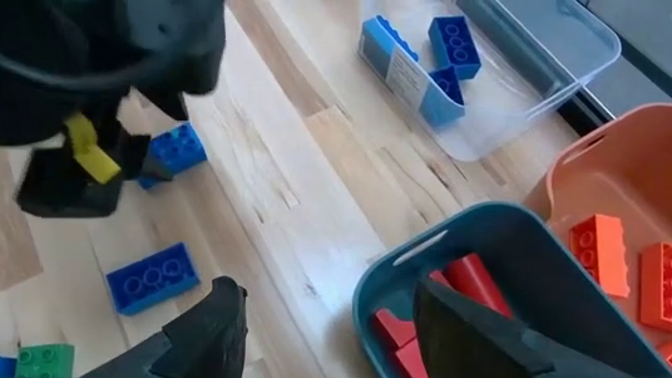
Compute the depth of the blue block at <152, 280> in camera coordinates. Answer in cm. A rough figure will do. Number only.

32

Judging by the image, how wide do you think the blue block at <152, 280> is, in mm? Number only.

35

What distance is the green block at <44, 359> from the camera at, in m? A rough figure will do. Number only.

0.29

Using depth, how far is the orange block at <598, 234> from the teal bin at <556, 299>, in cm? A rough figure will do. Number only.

8

